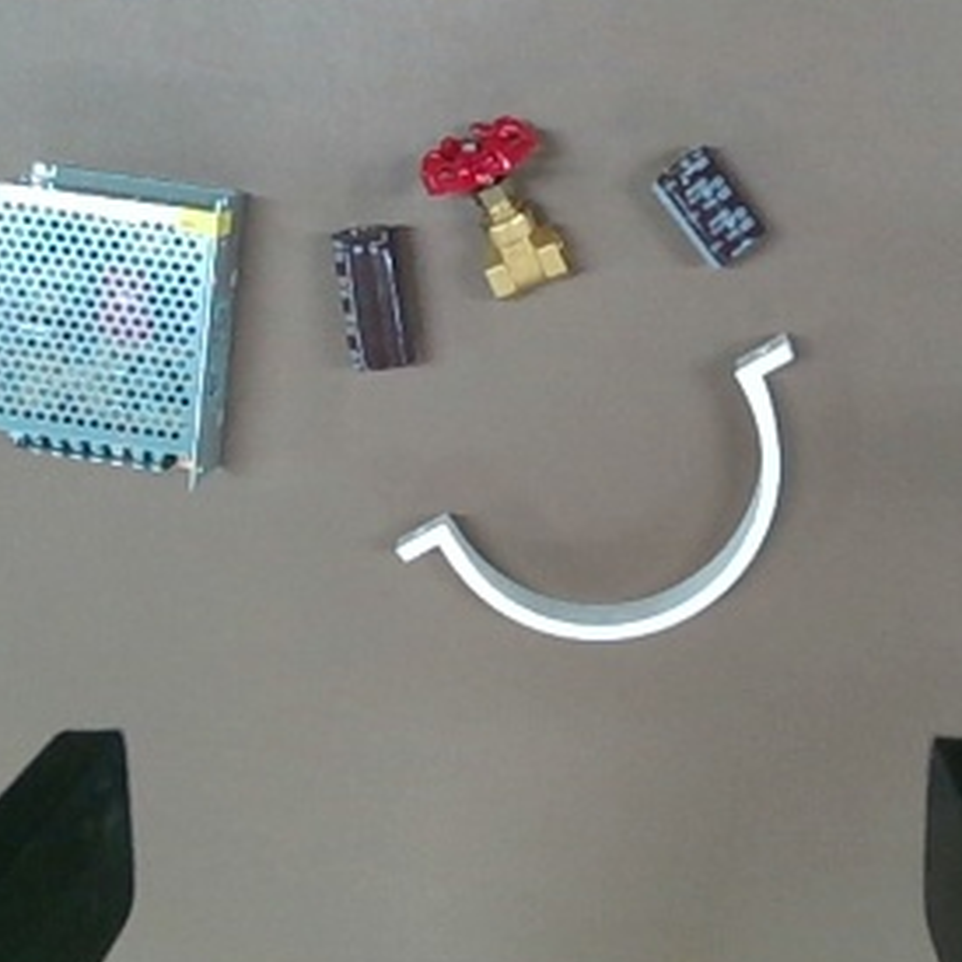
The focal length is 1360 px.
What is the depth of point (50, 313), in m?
0.594
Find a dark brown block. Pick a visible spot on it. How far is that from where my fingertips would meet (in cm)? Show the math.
Where the fingertips would meet: at (527, 810), depth ~ 16.4 cm
Dark brown block: at (379, 299), depth ~ 59.7 cm
Ahead = object depth - fingertip depth = 59.7 - 16.4 = 43.3 cm
Right of the fingertips ~ -9.2 cm
Down from the fingertips ~ -6.2 cm
Distance = sqrt(ahead**2 + right**2 + down**2) = sqrt(43.3**2 + (-9.2)**2 + (-6.2)**2) = 44.7 cm
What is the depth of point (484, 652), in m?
0.644
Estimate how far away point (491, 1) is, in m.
0.596
